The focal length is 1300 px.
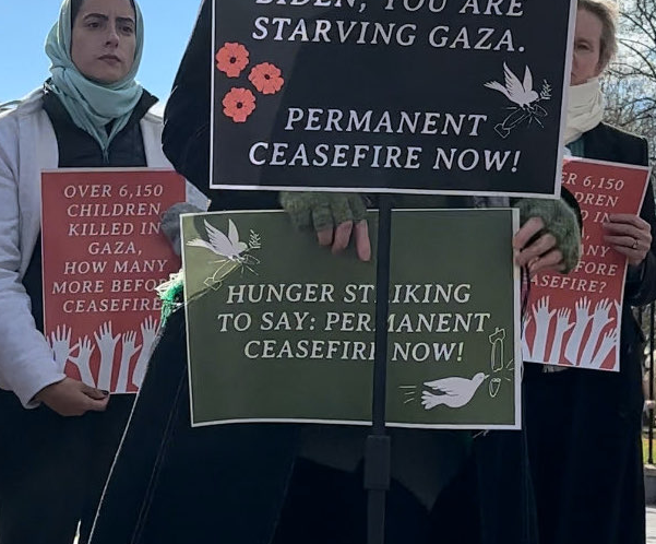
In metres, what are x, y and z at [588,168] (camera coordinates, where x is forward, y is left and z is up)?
(3.99, -0.80, 0.32)

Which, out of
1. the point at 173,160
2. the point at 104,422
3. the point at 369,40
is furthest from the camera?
the point at 104,422

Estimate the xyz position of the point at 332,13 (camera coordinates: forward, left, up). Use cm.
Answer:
(206, -1, 41)

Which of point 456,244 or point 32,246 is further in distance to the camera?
point 32,246

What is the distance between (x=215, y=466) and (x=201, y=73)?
0.70m

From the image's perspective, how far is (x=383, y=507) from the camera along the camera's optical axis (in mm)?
2056

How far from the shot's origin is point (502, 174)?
2.10m

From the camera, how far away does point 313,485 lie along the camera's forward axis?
2227 mm

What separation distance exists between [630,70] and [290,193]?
31.8m

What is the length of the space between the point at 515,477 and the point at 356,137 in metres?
0.66

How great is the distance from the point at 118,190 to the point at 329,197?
186 cm

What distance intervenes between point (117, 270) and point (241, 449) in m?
1.80

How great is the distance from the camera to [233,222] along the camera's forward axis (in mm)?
2186

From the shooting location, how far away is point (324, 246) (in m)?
2.18

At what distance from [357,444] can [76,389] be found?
4.95 feet

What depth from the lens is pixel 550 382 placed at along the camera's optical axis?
384 centimetres

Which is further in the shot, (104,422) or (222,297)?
(104,422)

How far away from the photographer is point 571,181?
13.1 ft

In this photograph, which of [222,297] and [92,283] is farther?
[92,283]

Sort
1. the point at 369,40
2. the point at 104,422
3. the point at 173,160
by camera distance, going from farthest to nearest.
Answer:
the point at 104,422
the point at 173,160
the point at 369,40

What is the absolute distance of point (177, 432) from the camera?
2.20 m

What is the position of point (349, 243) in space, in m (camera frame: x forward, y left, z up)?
(2.17, -0.04, 0.05)

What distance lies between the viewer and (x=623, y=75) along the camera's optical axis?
107 feet
